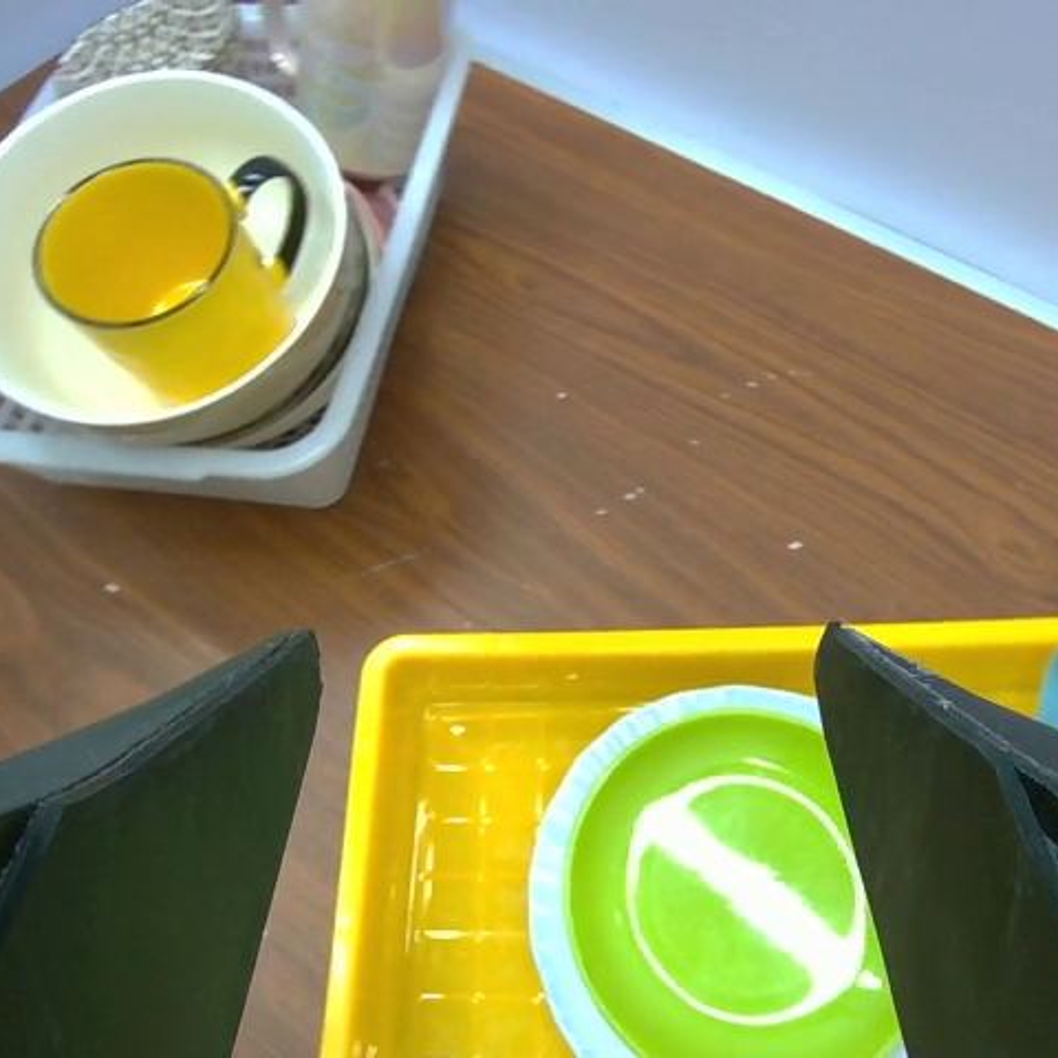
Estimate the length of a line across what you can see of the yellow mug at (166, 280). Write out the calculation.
Actual size ≈ 10.4 cm
Edges: (38, 283), (285, 278)
Size in pixels = sqrt((285 - 38)^2 + (283 - 278)^2) = 247 px
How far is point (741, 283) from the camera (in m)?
0.562
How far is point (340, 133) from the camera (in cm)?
52.0
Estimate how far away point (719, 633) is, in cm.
38.6
